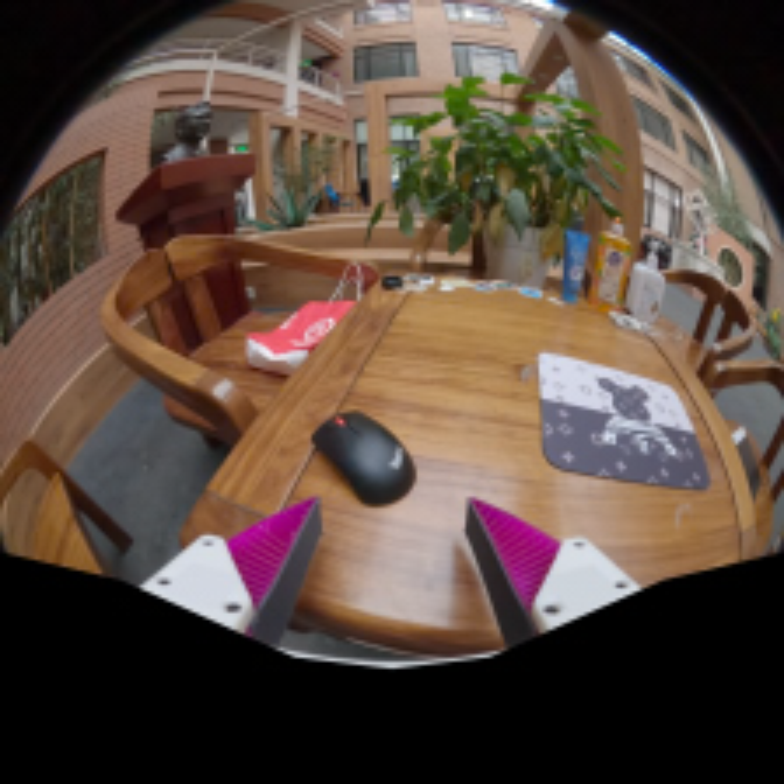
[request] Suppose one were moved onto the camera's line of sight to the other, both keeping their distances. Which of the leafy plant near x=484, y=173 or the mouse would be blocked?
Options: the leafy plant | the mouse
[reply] the leafy plant
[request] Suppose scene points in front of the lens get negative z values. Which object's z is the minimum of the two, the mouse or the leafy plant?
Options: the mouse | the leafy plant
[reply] the leafy plant
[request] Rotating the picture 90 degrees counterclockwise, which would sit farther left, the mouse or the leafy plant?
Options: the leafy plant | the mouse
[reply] the leafy plant
